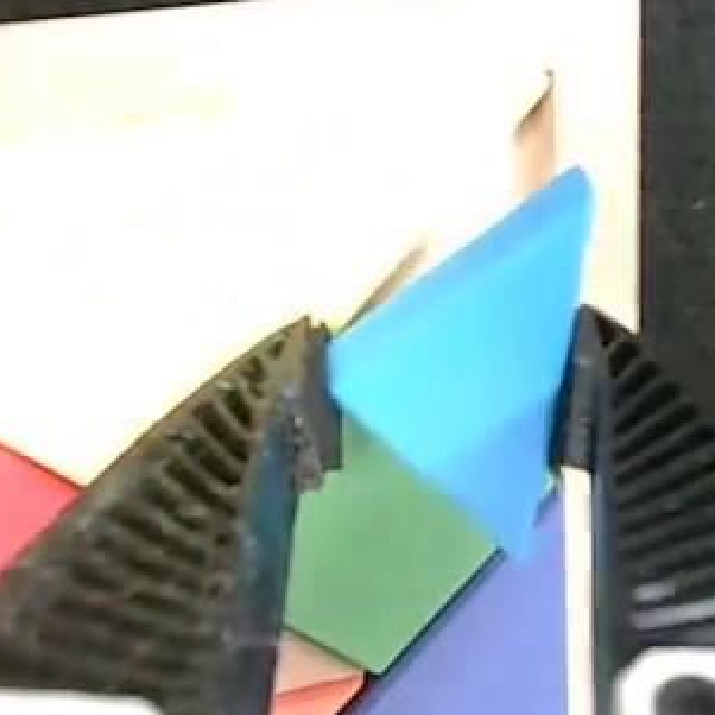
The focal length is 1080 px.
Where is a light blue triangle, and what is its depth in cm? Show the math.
Location: (452, 369)
Endpoints: (351, 326), (564, 365)
Apparent size = sqrt((564 - 351)**2 + (365 - 326)**2) = 217 px
Physical size ~ 2.4 cm
Distance from the camera = focal length * physical size / apparent size = 1080 * 2.4 / 217 = 11.9 cm
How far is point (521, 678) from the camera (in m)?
0.16
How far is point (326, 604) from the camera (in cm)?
14.1
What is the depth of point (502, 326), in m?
0.12
